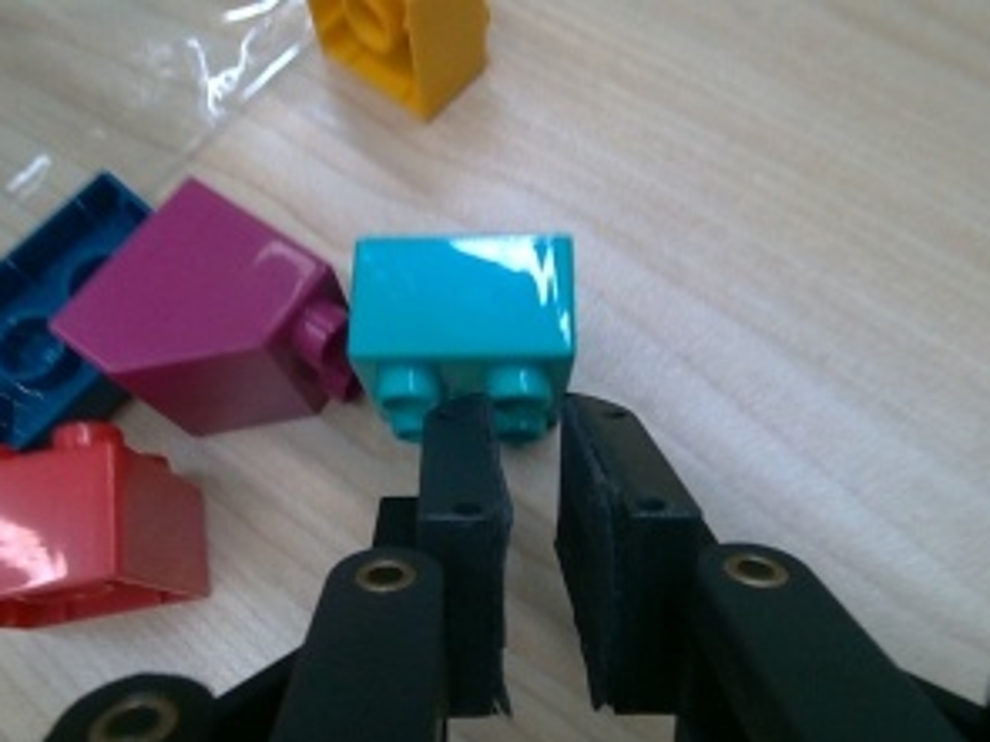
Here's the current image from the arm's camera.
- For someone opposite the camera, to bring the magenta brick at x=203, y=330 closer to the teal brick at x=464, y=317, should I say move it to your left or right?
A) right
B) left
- B
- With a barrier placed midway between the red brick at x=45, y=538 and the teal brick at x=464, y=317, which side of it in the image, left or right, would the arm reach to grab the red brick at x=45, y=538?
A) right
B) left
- B
